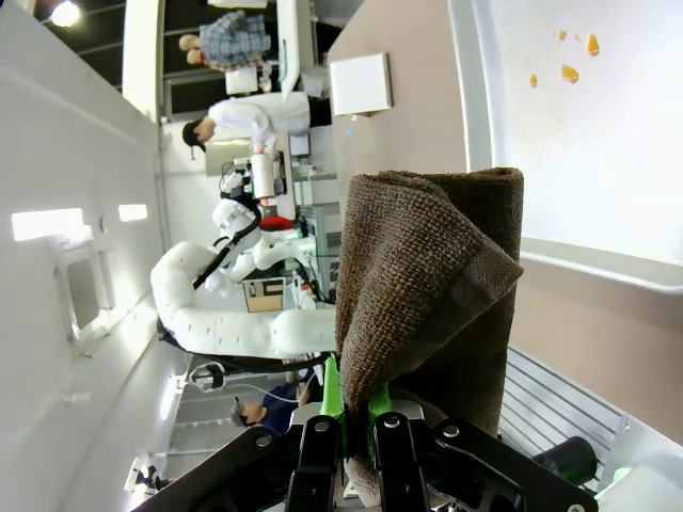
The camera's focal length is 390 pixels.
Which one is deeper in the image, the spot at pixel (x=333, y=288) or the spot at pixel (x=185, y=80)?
The spot at pixel (x=185, y=80).
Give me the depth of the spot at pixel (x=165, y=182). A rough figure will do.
Looks like 5.7 m.
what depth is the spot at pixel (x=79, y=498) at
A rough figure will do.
Close to 1.8 m.
